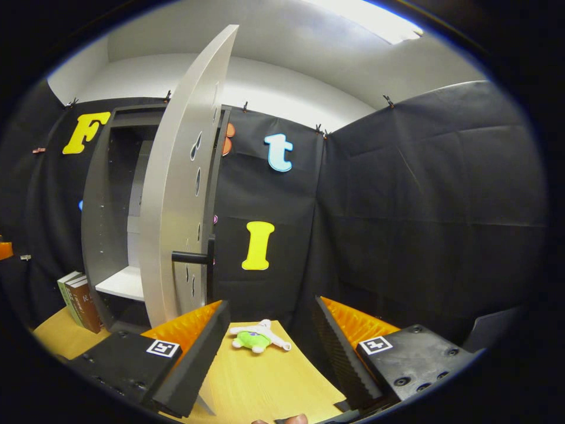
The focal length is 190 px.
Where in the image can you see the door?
(176, 206)

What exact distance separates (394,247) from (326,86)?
1.733 metres

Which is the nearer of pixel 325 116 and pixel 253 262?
pixel 253 262

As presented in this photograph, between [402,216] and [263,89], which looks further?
[263,89]

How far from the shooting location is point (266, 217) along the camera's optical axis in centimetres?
104.7

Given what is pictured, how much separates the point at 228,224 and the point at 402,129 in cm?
99.8

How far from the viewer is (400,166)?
0.682 m

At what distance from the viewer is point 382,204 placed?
0.767 m

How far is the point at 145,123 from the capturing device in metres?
0.381

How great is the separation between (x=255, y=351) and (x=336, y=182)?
1.043 meters

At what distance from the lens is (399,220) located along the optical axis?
667mm

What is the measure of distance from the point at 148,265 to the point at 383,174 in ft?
2.972

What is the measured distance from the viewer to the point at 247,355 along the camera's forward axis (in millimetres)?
517

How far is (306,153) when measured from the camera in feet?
3.931

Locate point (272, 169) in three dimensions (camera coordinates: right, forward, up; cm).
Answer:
(-5.7, 106.6, 27.6)

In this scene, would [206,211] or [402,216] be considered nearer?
[206,211]

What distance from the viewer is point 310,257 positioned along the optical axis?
1.159 m

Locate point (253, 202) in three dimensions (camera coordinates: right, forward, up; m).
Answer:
(-0.155, 1.001, 0.056)
